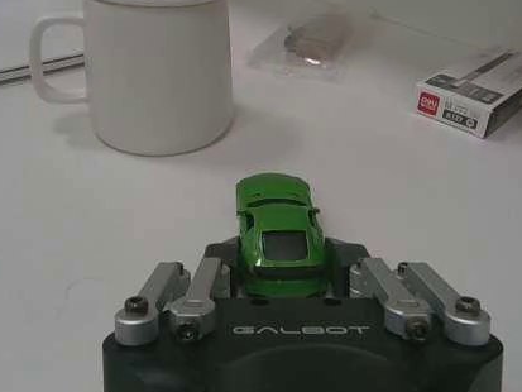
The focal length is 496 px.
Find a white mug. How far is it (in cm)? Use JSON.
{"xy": [158, 62], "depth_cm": 27.2}
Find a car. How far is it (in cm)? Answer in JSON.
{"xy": [278, 233], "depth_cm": 20.1}
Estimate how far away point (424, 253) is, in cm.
23.4
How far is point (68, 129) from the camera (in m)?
0.323
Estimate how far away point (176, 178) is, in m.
0.281
